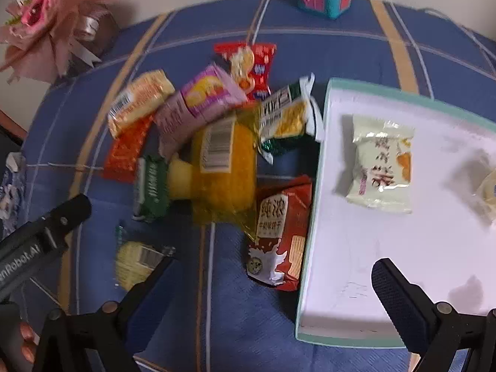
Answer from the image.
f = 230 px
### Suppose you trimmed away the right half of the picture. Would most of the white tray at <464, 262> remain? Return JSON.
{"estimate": "no"}

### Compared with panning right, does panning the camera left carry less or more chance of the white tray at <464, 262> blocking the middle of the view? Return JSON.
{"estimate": "less"}

